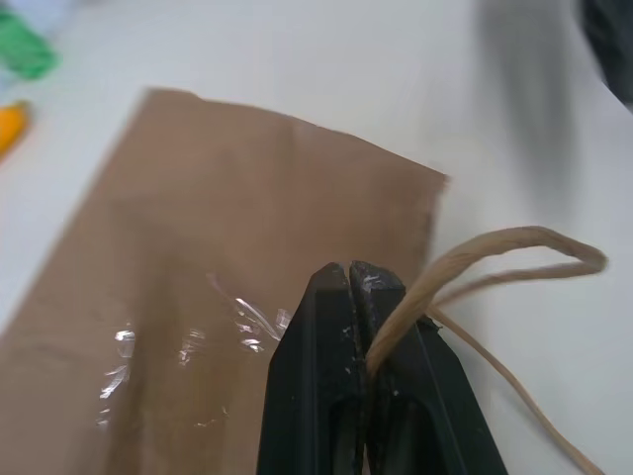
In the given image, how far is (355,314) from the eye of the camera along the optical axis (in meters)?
0.07

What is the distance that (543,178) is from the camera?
206 millimetres

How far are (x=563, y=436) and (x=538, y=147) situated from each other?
0.15m

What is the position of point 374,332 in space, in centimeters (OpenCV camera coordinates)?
(0.9, 1.5, 6.5)

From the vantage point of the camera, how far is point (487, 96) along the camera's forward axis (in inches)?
9.71

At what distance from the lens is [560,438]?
149mm

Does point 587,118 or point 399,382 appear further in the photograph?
point 587,118

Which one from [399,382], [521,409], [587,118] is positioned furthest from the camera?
[587,118]

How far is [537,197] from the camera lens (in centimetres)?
20.1

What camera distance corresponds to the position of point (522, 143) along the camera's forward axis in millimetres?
222

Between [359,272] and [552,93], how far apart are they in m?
0.22

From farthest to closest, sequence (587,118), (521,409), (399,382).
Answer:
(587,118) > (521,409) > (399,382)

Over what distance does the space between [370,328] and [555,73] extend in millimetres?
249

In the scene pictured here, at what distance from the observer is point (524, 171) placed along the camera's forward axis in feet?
0.69

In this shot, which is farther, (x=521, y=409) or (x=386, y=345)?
(x=521, y=409)

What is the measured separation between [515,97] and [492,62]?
0.120 ft

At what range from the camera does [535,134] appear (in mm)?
222

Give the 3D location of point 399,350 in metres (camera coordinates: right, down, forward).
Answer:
(0.013, 0.018, 0.062)

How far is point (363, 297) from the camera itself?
75 millimetres

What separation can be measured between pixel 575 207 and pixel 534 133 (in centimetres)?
5.5

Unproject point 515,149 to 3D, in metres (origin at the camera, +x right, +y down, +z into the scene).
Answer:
(0.112, -0.052, 0.221)
